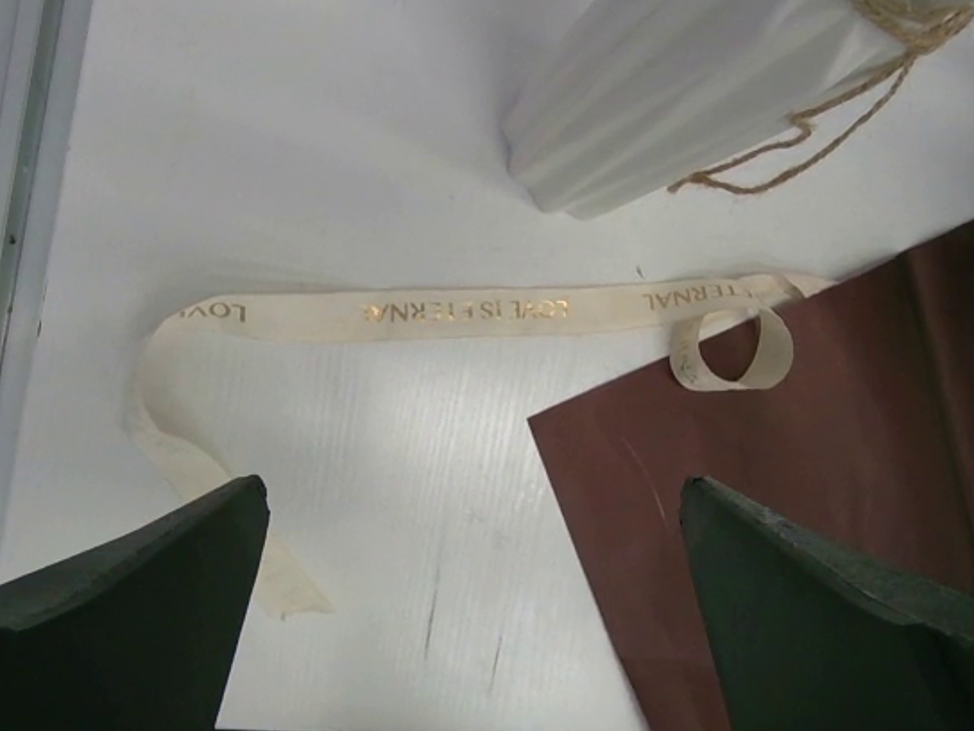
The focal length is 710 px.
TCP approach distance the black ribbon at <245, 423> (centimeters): no black ribbon in view
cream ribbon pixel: <475, 309>
